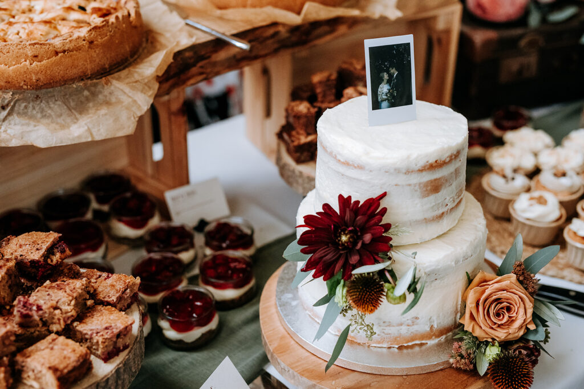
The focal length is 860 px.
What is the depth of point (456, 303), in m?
0.843
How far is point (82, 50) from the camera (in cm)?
87.4
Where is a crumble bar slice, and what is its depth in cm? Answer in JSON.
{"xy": [52, 304], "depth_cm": 73.5}
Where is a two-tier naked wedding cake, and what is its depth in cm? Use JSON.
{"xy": [409, 207], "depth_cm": 78.6}
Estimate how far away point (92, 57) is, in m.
0.886
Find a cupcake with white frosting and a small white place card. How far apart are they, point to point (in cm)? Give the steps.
Cupcake with white frosting: pixel (536, 217), depth ≈ 105.0 cm
Small white place card: pixel (197, 202), depth ≈ 114.8 cm
Offset in the image plane ≈ 42.7 cm
Depth offset = 114.8 − 105.0 = 9.8 cm
Distance = √(offset in the image plane² + depth offset²) = √(42.7² + 9.8²) = 43.8 cm
